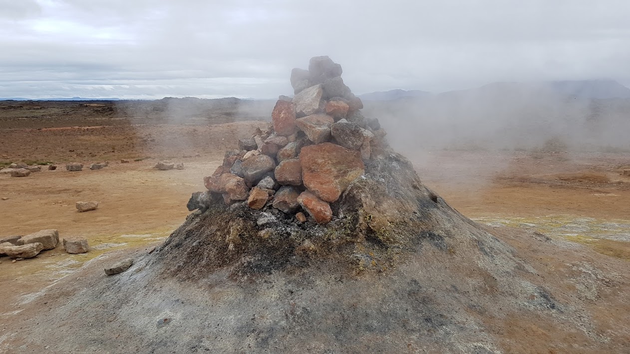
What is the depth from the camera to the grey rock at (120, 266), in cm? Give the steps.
Edge pixels: (105, 274), (133, 260)
True span across the line of sight ≈ 36.4 cm
Apparent span = √((133 − 105)² + (274 − 260)²) = 31 px
Focal length ≈ 400 px
Distance from the camera = focal length × true span / apparent span = 400 × 36.4 / 31 = 469.7 cm
